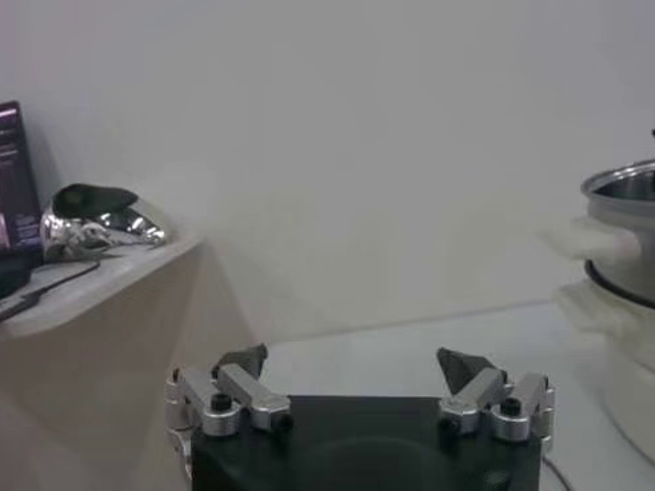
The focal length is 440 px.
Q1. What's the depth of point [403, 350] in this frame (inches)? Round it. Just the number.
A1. 24

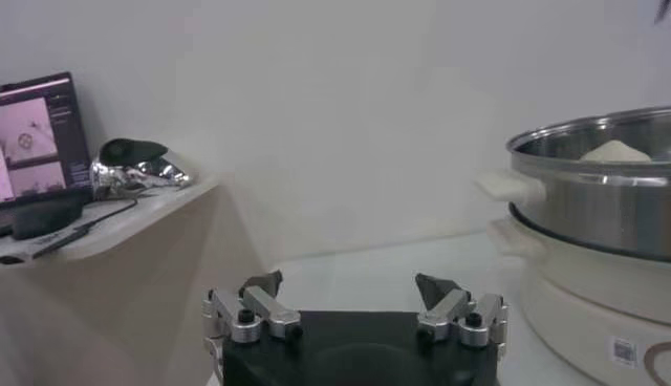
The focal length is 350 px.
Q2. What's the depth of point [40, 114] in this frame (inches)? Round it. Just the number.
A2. 26

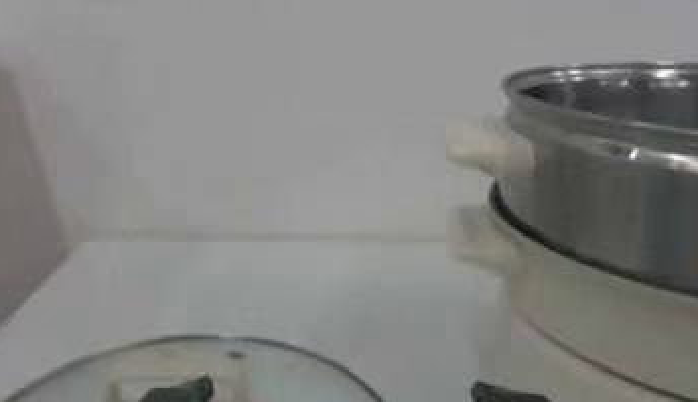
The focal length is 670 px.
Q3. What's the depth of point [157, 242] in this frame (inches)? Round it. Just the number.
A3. 29

